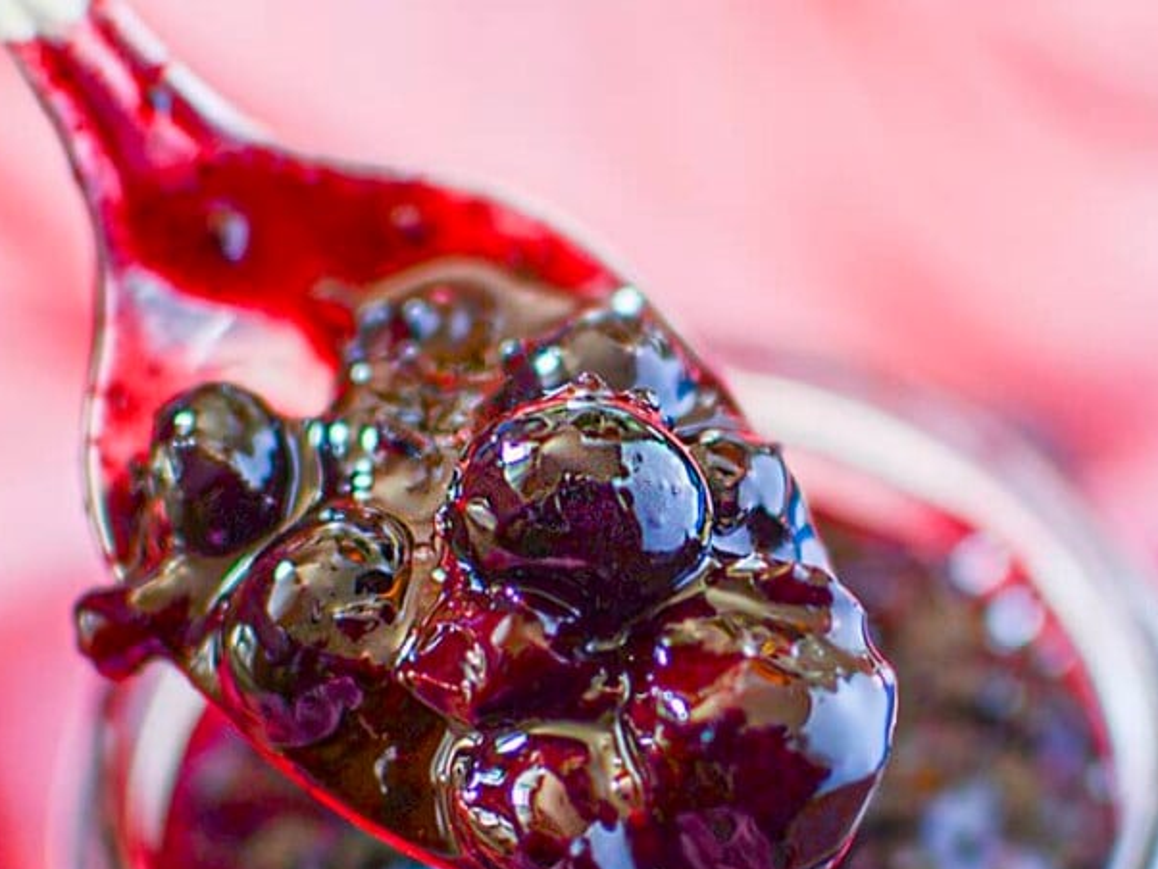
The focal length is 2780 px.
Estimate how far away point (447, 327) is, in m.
0.166
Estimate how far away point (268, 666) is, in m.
0.148
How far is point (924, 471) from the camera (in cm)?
20.3
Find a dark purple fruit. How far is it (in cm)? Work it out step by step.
Location: (583, 506)
Endpoints: (462, 473), (708, 541)
Size in the image = √((708 − 462)² + (541 − 473)²) = 255 px
Actual size ≈ 1.3 cm
Distance from the camera = focal length × actual size ÷ size in the image = 2780 × 1.3 ÷ 255 = 14.2 cm
